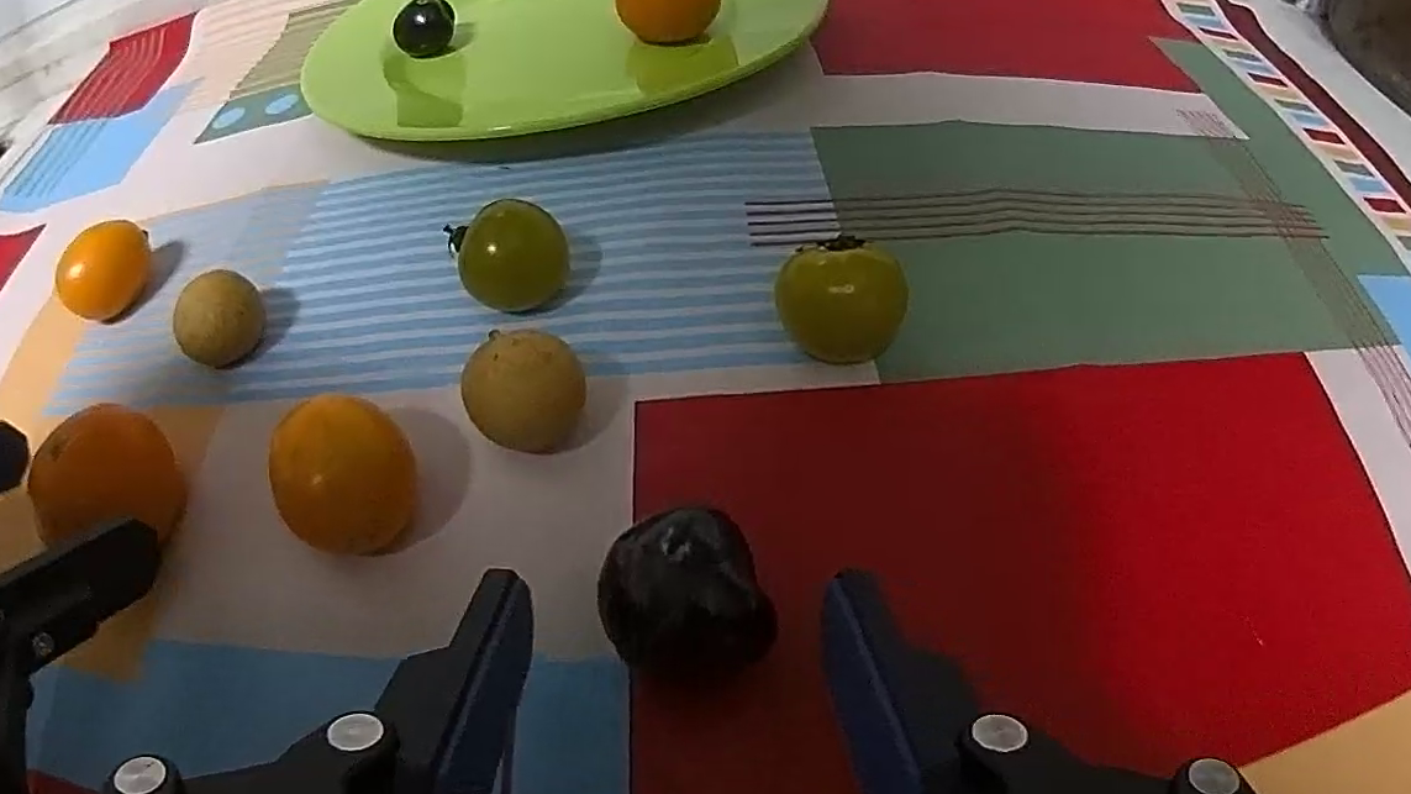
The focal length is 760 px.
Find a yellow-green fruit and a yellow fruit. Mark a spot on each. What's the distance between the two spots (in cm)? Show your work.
Yellow-green fruit: at (524, 383), depth: about 14.7 cm
Yellow fruit: at (338, 456), depth: about 13.4 cm
Offset across the image: about 3.7 cm
Depth offset = 14.7 - 13.4 = 1.3 cm
Distance = sqrt(offset across the image^2 + depth offset^2) = sqrt(3.7^2 + 1.3^2) = 3.9 cm
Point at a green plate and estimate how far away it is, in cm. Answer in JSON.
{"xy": [543, 54], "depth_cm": 28.1}
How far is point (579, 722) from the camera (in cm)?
12.4
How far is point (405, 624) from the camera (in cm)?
13.8
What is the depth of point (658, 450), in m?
0.161
